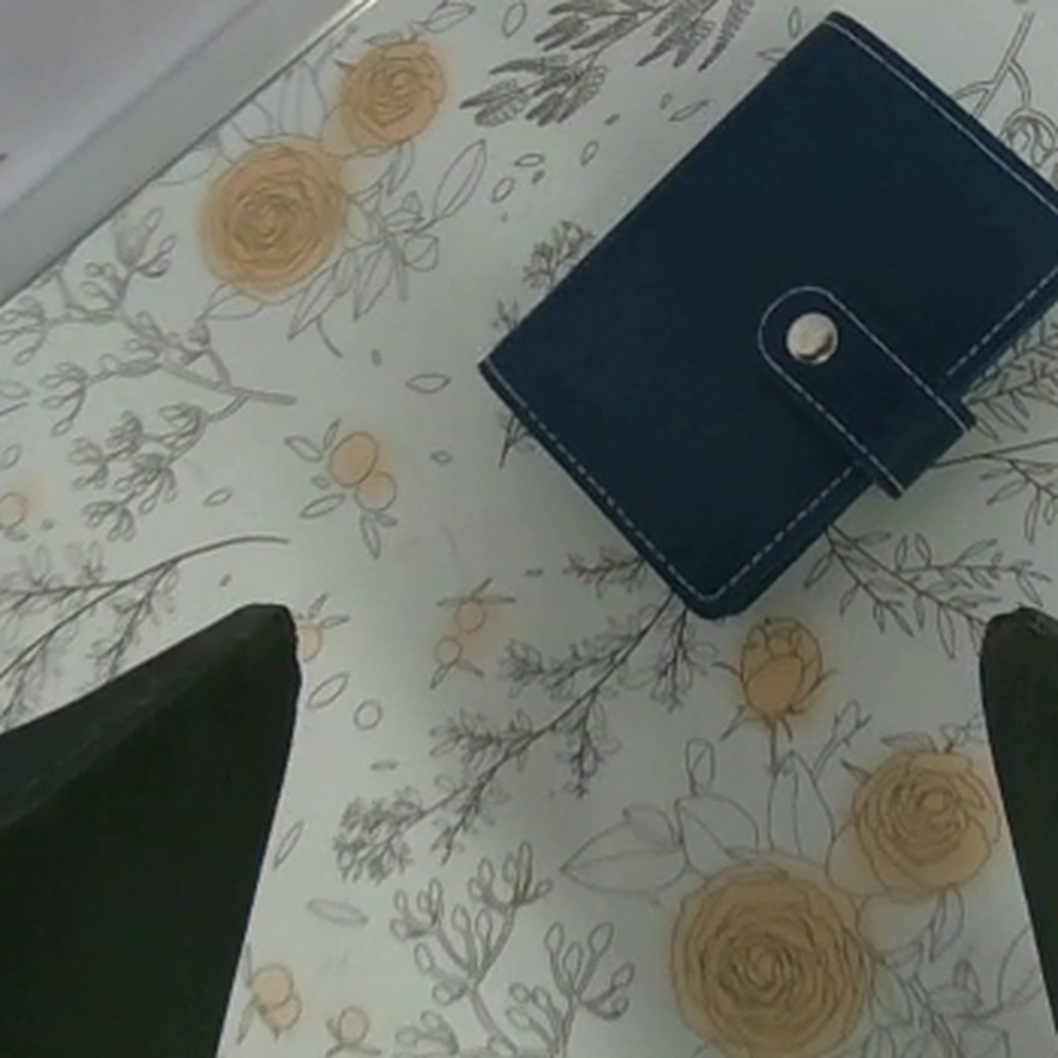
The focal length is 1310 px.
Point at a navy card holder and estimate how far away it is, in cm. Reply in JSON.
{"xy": [733, 373], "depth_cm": 25.4}
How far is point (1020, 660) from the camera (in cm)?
13.8
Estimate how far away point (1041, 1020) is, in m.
0.235
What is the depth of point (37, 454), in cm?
32.0
